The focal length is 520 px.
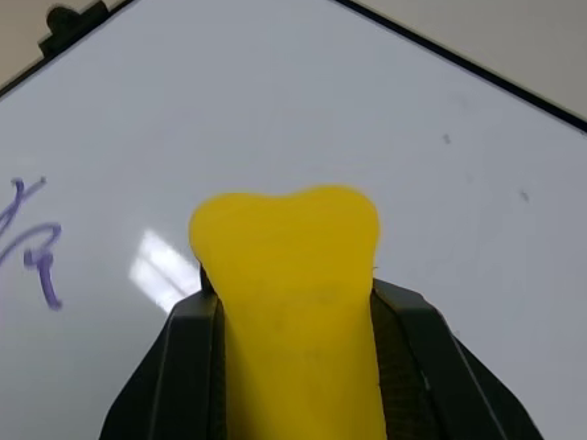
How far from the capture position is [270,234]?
100 millimetres

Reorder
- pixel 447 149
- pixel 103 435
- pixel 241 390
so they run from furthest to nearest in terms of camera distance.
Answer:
pixel 447 149 > pixel 241 390 > pixel 103 435

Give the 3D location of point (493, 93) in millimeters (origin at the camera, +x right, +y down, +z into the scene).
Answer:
(69, -44, 193)

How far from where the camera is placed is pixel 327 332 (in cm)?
9.1

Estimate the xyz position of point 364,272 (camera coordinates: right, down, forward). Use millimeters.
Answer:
(13, 10, 98)

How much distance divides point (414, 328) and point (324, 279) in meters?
0.02

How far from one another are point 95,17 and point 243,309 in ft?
0.60

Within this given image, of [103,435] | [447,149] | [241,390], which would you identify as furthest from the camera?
[447,149]

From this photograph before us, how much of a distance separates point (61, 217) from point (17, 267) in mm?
23

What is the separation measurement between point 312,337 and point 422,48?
0.16 m

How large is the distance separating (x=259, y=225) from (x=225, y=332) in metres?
0.02

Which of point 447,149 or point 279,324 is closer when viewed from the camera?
point 279,324

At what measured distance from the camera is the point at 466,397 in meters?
0.07

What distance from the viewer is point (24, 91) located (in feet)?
0.68

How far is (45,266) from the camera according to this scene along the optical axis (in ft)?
0.56

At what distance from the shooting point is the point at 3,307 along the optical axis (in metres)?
0.16

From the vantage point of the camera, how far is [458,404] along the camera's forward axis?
0.07 metres

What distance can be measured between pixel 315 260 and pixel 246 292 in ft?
0.05

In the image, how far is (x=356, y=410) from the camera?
8.5 cm

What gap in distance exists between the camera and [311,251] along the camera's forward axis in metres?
0.10

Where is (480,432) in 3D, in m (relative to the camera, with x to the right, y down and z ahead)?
(0.022, 0.025, 0.063)

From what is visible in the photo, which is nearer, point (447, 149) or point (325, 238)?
point (325, 238)

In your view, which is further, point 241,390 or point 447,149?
point 447,149
